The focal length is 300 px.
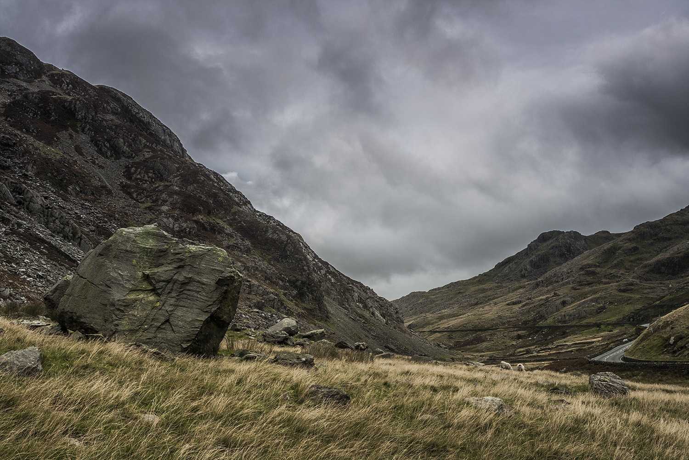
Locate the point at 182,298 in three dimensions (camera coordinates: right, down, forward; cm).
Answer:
(-619, 261, 1164)

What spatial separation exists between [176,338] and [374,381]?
7205 millimetres

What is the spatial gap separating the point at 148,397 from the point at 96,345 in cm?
389

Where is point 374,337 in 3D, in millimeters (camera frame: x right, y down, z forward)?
(7674, 27901, 78812)

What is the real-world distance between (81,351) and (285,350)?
1185 cm

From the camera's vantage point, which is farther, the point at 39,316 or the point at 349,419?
the point at 39,316

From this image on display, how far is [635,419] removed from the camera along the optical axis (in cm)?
943

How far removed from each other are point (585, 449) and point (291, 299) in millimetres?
69053

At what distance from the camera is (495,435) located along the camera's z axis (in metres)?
6.68

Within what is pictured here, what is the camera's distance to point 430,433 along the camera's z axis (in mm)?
6176

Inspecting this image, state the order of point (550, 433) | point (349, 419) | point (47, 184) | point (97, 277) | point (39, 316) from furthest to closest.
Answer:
point (47, 184), point (39, 316), point (97, 277), point (550, 433), point (349, 419)

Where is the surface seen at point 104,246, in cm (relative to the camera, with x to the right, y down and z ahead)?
(-961, 65, 1220)

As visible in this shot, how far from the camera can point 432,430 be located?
6.27 metres

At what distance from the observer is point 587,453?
6195 mm

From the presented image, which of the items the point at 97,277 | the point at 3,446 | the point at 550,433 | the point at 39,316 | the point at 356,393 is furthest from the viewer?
the point at 39,316

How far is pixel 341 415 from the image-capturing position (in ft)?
20.1

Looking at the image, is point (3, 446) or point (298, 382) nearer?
point (3, 446)

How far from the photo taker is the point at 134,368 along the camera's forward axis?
7398 mm

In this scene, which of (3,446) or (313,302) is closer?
(3,446)

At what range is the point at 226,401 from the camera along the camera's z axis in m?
5.86

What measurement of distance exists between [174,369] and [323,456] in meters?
5.26

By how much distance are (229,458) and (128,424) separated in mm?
1727

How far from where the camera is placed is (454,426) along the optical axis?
6.69 meters
